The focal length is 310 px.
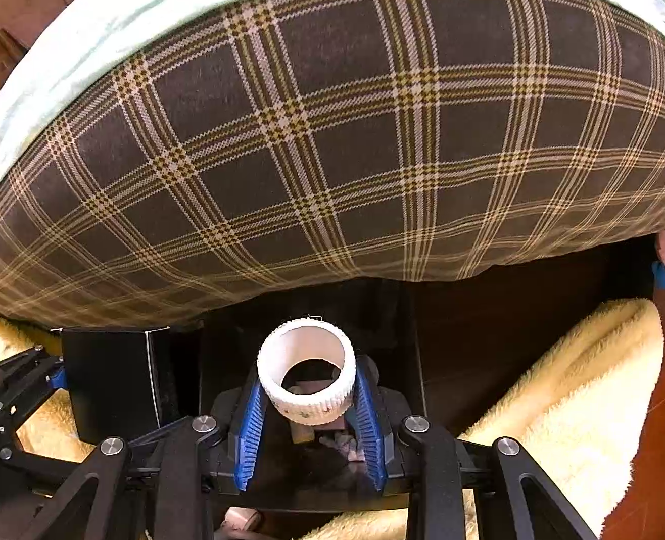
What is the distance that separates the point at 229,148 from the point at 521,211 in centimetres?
13.1

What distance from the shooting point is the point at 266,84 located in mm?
75

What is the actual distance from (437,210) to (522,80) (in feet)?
0.22

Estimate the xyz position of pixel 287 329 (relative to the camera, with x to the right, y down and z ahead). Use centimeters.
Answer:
(-1.6, 2.1, 10.8)

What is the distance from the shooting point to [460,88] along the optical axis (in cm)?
7.7

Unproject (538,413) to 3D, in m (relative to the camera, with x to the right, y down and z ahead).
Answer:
(0.219, 0.142, 0.245)

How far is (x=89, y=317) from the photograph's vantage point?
18.9 centimetres

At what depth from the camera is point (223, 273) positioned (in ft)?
0.48

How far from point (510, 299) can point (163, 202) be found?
347mm

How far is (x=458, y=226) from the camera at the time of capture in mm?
136

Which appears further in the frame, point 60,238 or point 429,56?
point 60,238

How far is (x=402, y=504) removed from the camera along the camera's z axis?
0.18m

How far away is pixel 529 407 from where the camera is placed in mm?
255

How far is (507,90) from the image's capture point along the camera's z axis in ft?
0.25

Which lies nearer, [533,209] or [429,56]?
[429,56]

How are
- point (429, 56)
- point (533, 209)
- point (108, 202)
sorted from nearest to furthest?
1. point (429, 56)
2. point (108, 202)
3. point (533, 209)

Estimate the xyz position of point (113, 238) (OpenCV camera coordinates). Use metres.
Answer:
(-0.096, -0.016, 0.113)

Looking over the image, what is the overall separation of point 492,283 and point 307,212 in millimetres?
280

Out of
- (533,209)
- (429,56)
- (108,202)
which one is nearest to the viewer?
(429,56)

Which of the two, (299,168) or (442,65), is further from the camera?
(299,168)

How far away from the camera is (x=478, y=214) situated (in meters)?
0.13

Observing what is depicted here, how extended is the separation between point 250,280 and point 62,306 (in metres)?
0.15

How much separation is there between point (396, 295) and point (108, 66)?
23.5 centimetres
